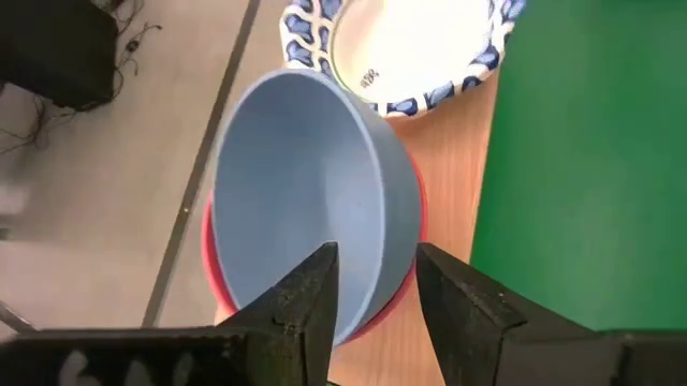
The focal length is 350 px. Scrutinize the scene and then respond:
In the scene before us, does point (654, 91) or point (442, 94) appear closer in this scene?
point (442, 94)

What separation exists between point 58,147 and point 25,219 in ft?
1.516

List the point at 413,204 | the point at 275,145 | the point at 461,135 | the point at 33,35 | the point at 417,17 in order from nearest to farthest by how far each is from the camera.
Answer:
the point at 413,204
the point at 275,145
the point at 461,135
the point at 417,17
the point at 33,35

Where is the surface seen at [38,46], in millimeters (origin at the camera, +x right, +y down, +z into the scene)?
(-1450, -705, 1620)

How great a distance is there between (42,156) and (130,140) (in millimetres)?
754

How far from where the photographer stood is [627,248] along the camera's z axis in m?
0.325

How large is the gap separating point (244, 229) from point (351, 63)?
17.3 cm

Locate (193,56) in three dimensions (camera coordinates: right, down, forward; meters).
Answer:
(-0.787, -0.723, 1.780)

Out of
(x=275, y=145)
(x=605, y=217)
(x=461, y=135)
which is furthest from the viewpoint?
(x=605, y=217)

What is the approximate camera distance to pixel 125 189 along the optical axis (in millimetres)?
1759

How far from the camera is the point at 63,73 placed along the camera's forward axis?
1700 mm

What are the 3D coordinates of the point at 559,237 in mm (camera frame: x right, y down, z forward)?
(215, 41, 347)

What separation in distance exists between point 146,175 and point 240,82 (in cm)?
67.0

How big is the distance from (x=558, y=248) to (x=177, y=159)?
168.6cm

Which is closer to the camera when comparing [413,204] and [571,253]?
[413,204]

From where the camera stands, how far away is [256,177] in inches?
9.01

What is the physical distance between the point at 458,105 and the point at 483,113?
0.019 metres

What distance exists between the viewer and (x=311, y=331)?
0.210 ft

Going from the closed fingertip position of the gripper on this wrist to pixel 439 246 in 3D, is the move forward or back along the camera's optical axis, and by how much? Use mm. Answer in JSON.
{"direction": "forward", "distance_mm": 136}

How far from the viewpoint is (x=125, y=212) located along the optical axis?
1726 mm

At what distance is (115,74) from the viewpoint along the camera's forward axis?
77.63 inches

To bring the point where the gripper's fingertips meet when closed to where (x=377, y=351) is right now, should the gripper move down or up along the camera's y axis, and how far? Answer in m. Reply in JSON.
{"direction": "down", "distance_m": 0.091}

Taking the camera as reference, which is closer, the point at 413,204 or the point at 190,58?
the point at 413,204

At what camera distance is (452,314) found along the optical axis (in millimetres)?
77

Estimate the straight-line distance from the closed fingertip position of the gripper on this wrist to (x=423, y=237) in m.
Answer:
0.146

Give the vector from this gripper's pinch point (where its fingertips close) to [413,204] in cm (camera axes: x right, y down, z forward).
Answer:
(2.4, -1.5, 6.9)

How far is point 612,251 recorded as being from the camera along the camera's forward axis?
12.96 inches
